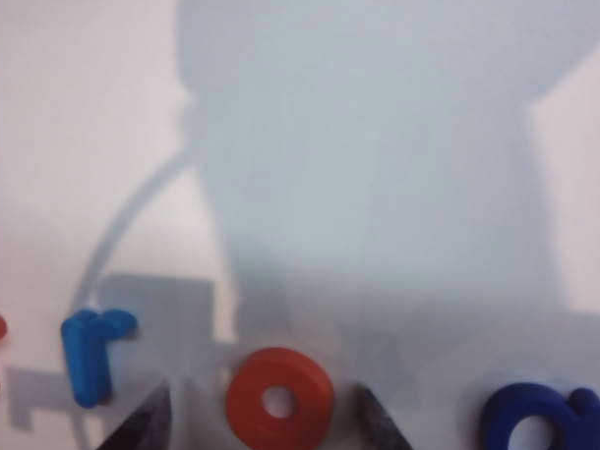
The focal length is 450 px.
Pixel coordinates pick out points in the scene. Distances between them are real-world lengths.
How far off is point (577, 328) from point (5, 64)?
5.07 inches

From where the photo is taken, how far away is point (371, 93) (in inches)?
3.34

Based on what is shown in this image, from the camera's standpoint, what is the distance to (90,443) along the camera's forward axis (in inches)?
4.39

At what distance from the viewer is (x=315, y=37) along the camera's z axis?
84 millimetres

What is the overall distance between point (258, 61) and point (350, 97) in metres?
0.019

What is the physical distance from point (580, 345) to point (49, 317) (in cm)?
11.5

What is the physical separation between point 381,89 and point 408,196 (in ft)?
0.069

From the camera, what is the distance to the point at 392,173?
8.7cm

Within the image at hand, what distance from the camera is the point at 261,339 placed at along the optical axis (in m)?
0.099

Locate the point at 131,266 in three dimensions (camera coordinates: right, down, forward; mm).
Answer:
(-37, 9, 100)

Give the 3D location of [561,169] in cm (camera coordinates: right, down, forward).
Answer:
(4.8, -1.0, 8.2)

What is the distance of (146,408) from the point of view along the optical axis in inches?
3.39

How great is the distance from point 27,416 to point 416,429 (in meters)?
0.095

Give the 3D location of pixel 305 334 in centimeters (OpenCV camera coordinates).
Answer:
(0.1, 2.4, 9.7)

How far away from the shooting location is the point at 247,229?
0.094 metres

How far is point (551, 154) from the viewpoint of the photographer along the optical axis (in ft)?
0.269

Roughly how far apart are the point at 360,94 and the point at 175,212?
4.5 cm

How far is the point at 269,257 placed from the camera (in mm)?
95
